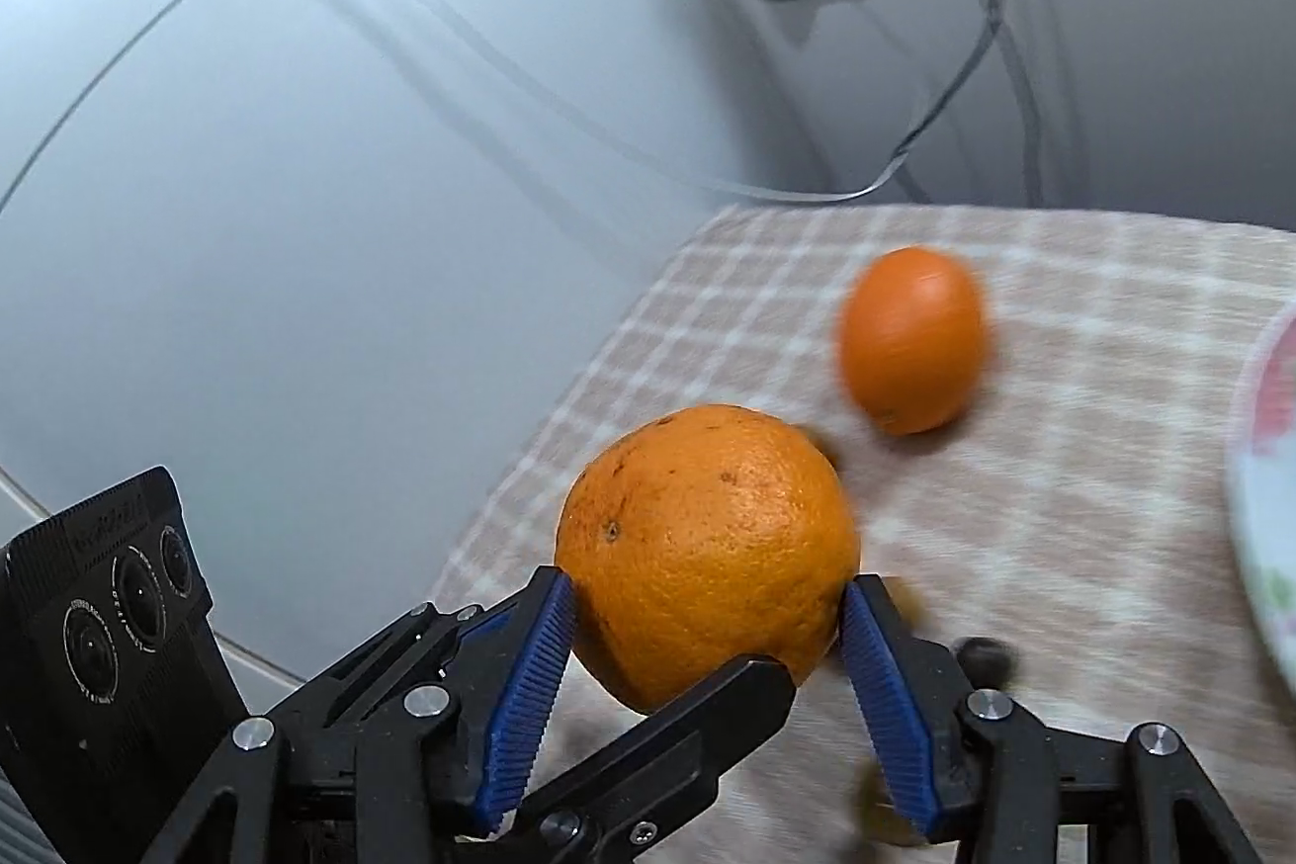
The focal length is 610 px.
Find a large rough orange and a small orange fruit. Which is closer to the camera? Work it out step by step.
Large rough orange: at (709, 540), depth ≈ 10.8 cm
Small orange fruit: at (912, 325), depth ≈ 20.4 cm
Depths: 10.8 < 20.4
Answer: large rough orange
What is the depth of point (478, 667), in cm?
8.4
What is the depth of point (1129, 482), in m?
0.173
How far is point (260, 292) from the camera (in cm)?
27.6
